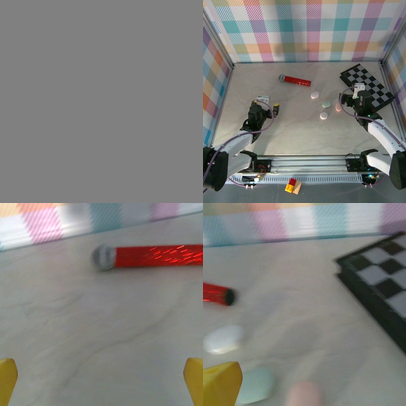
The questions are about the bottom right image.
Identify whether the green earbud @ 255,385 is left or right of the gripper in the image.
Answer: left
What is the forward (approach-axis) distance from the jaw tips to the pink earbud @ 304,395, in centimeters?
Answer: 7.4 cm
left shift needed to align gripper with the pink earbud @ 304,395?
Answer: yes
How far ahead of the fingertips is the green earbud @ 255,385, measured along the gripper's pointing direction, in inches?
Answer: 3.5 in
